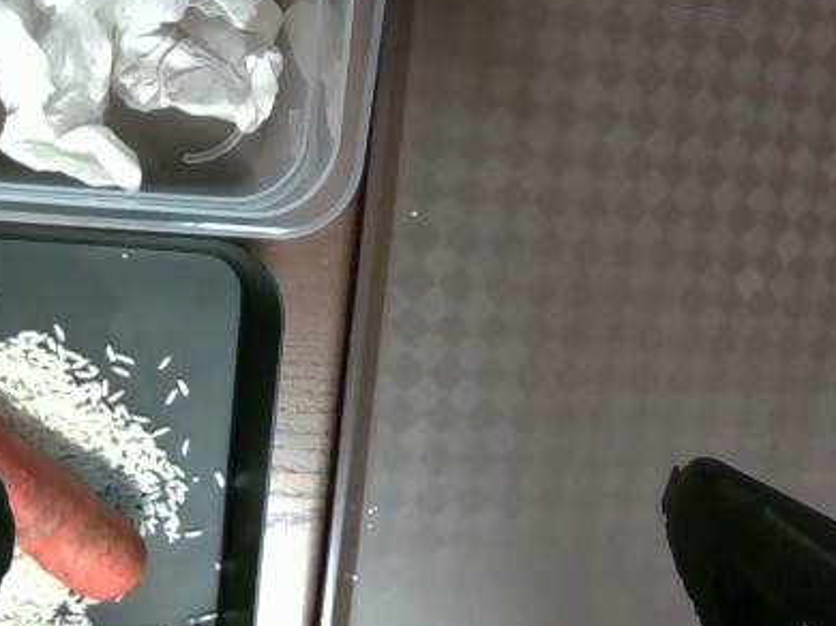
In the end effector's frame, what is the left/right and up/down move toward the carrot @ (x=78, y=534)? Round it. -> left 8 centimeters; down 11 centimeters
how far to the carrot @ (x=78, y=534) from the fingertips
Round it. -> about 16 centimeters
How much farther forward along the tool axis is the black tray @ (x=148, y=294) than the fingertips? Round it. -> about 14 centimeters
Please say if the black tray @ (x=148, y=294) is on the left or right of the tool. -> left
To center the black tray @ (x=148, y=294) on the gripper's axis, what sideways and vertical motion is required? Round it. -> left 6 centimeters; down 5 centimeters
